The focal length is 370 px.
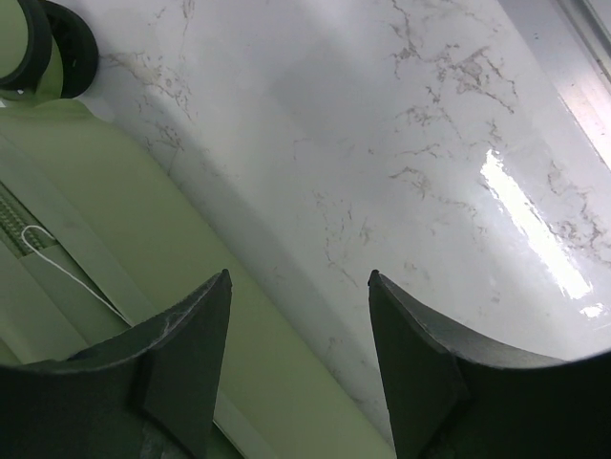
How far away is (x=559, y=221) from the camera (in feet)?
0.570

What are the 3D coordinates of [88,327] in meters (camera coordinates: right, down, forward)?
(-0.079, 0.036, 0.136)

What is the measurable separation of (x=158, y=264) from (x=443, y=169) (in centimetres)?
14.5

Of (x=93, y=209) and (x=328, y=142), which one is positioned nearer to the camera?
(x=93, y=209)

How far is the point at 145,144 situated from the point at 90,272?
0.122m

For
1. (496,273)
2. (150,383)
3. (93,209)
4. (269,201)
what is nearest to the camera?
(150,383)

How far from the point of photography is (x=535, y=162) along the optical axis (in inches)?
6.66

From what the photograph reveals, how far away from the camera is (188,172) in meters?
0.235

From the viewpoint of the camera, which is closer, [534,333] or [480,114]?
[480,114]

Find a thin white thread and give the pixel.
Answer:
(57, 263)

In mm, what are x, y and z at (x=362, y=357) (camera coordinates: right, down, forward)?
(38, 81, 238)

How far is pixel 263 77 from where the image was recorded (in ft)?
0.652

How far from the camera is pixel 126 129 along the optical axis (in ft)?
0.789

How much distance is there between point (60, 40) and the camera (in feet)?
0.697

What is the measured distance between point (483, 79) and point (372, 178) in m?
0.067

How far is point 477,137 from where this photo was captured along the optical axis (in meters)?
0.174

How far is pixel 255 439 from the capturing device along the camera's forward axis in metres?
0.158

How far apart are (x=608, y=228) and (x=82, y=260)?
225 mm
